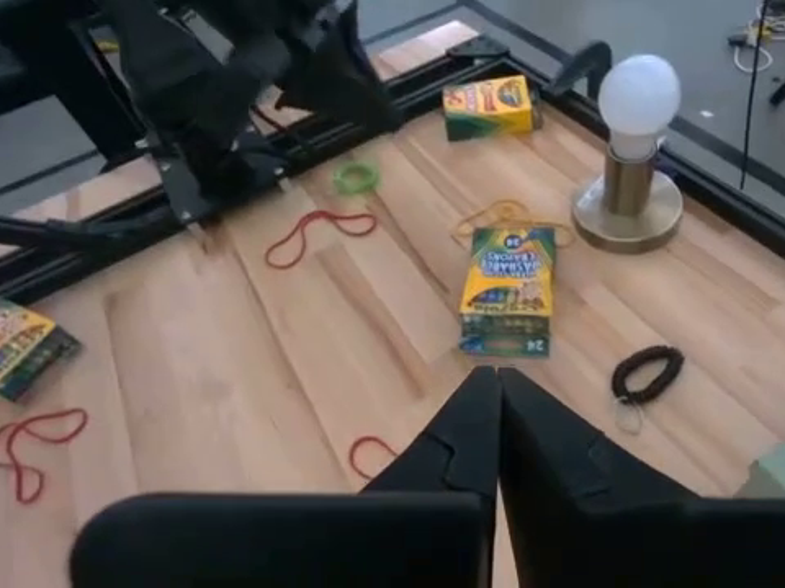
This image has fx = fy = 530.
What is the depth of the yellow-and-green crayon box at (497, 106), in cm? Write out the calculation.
Actual span ≈ 9.9 cm
Opposite edges: (445, 114), (534, 102)
Span in pixels = √((534 - 445)² + (114 - 102)²) = 90 px
Distance from the camera = focal length · actual span / span in pixels = 530 · 9.9 / 90 = 58.3 cm
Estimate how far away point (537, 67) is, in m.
0.64
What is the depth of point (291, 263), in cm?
51.8
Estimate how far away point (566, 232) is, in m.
0.49
